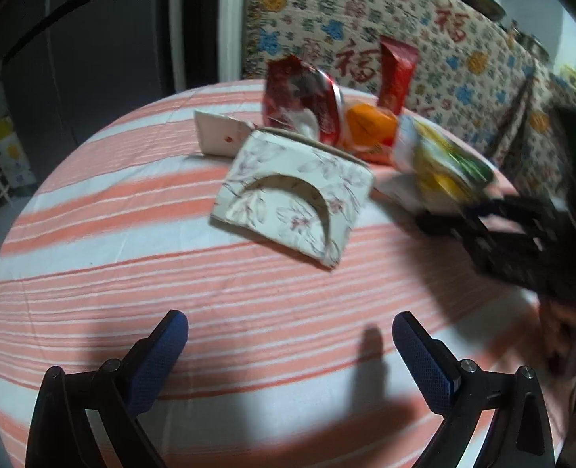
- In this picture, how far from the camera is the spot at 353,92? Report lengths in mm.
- 360 millimetres
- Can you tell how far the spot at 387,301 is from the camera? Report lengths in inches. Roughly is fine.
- 5 inches
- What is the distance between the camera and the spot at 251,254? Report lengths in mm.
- 142 millimetres
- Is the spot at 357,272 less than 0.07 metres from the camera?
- no
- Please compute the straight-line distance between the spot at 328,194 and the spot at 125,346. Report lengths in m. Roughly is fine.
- 0.14 metres
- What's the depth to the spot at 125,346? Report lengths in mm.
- 98 millimetres
